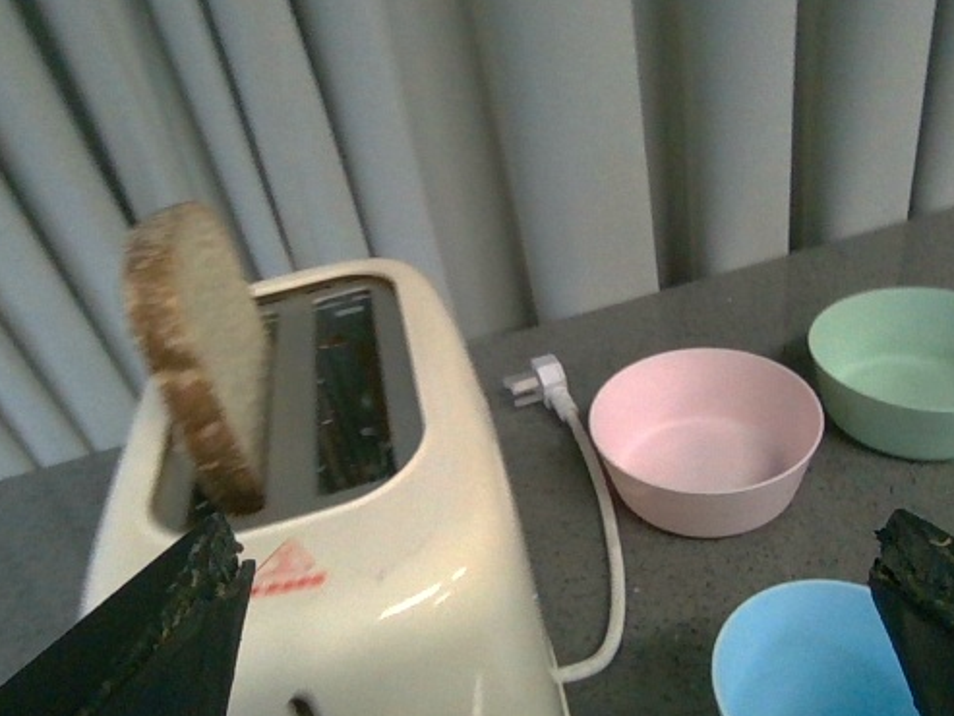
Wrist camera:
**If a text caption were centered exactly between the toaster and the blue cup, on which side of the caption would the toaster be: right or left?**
left

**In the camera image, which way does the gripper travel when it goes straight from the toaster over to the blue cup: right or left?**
right

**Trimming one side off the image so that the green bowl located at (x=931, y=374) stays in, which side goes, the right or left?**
left

